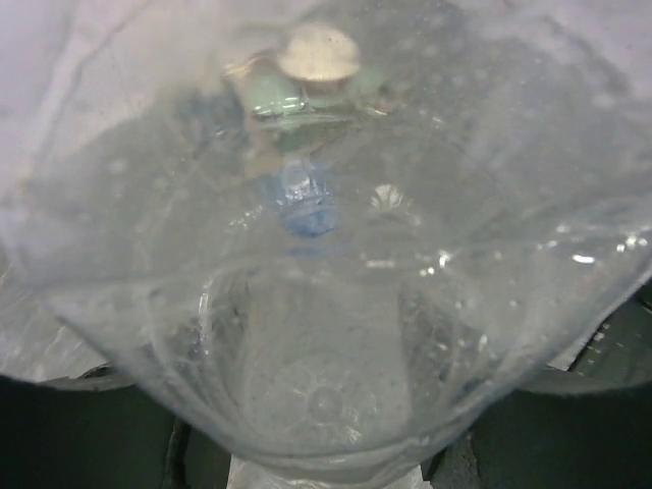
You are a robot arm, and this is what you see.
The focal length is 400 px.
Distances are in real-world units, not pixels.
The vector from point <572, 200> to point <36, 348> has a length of 82.0 cm.
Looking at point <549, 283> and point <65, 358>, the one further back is point <549, 283>.
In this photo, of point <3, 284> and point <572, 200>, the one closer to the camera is point <3, 284>.
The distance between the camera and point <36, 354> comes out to 45.8 cm.
